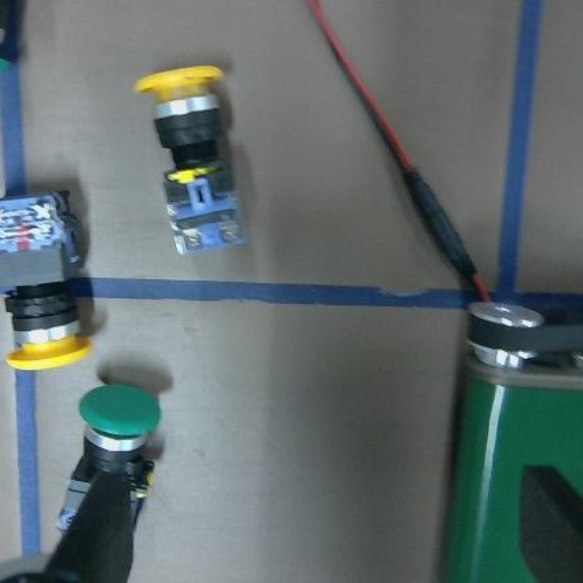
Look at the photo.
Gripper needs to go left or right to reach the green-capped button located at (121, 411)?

left

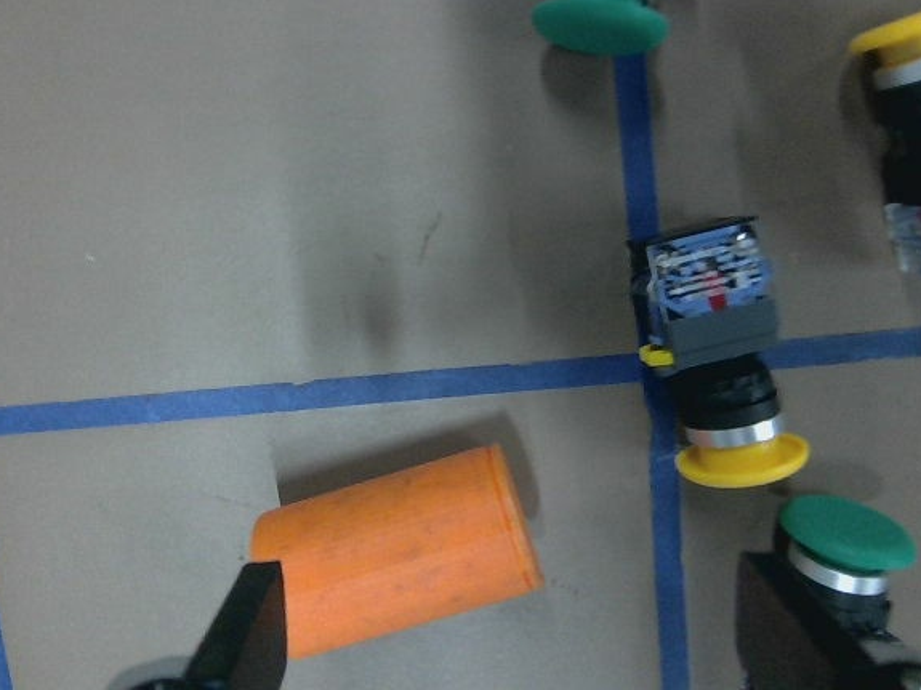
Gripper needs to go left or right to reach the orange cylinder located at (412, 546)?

left

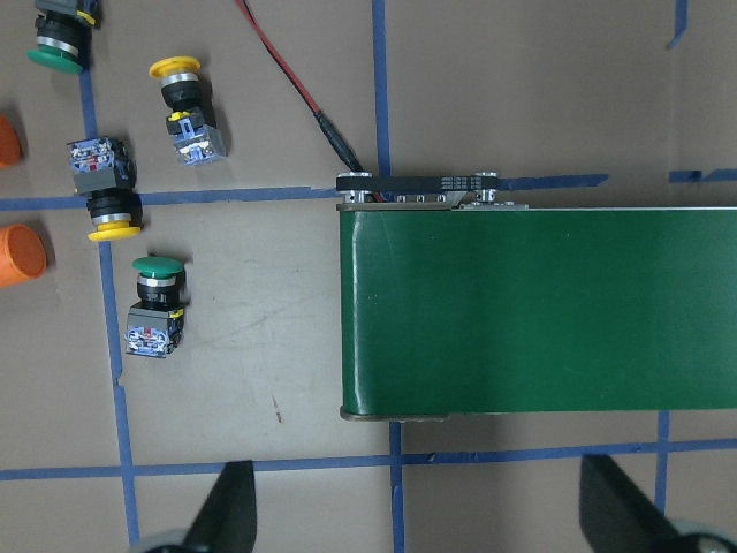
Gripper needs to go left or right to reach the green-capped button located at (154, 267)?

left

